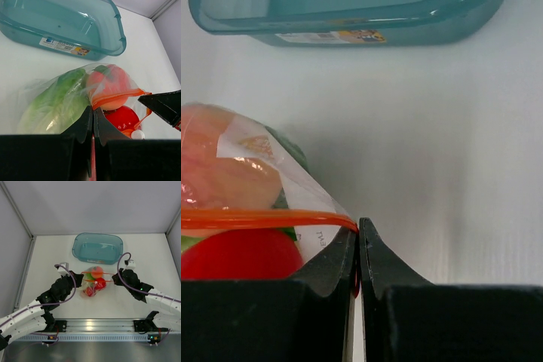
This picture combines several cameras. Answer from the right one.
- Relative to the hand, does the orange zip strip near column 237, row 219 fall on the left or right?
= left
